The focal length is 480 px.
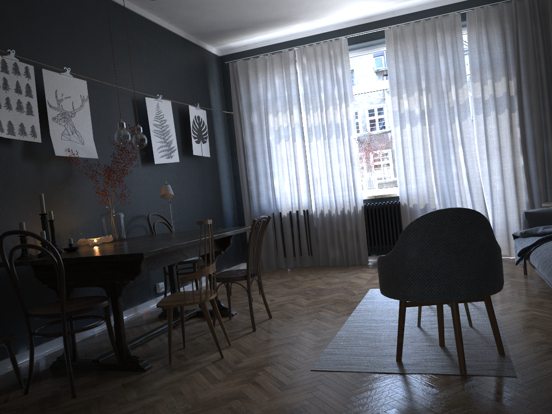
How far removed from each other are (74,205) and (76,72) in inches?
44.2

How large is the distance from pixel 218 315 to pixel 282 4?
3567 millimetres

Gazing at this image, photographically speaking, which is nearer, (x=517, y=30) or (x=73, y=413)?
(x=73, y=413)

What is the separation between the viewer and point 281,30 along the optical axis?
5969 millimetres

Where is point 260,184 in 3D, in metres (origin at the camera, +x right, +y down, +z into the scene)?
(-0.21, -0.40, 6.34)

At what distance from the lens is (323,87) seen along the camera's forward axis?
233 inches

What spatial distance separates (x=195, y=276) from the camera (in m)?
2.86

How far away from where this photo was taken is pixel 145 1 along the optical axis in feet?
15.5

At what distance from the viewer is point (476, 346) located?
8.70 ft

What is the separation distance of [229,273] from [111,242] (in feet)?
3.18

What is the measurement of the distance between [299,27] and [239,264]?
3171 mm

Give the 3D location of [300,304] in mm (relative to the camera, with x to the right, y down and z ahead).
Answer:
(211, 778, 4121)

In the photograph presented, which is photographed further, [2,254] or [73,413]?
[2,254]

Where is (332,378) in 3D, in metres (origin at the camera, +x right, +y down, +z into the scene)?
(0.29, 0.83, 2.42)

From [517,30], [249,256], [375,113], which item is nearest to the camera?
[249,256]

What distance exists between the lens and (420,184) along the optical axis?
5567 millimetres

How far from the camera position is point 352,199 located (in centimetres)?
587

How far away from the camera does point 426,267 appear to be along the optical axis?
7.61ft

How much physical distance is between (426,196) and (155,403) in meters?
4.16

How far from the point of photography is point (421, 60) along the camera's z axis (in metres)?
5.50

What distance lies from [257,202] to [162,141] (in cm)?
178

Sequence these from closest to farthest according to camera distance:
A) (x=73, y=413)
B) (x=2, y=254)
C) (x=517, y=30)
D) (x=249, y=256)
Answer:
(x=73, y=413) → (x=2, y=254) → (x=249, y=256) → (x=517, y=30)

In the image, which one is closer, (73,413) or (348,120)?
(73,413)
